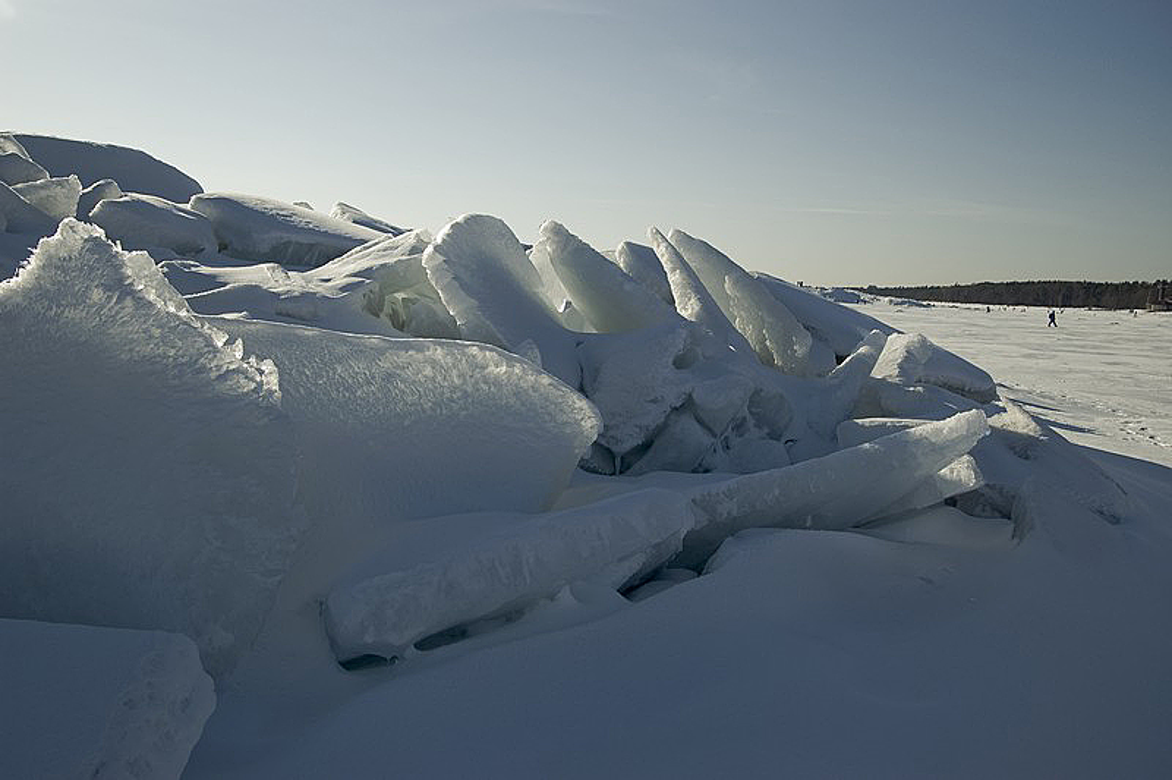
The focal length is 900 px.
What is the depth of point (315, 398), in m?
3.13
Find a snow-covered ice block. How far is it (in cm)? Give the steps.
Pixel: (422, 421)
Edge pixels: (217, 327), (577, 456)
Apparent size = √((577 - 217)² + (456 - 327)²) = 382 px
Actual size ≈ 140.0 cm
Distance = focal length × actual size / apparent size = 900 × 140.0 / 382 = 329.8 cm
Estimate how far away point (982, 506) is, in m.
4.11
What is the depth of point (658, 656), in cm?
259.7
